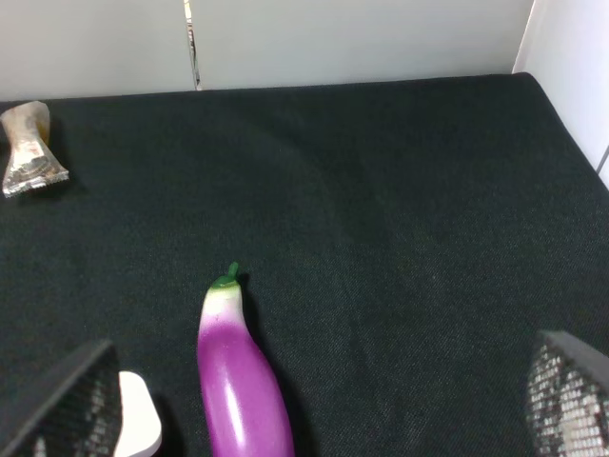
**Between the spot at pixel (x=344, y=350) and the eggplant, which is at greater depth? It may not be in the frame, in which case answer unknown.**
The spot at pixel (x=344, y=350)

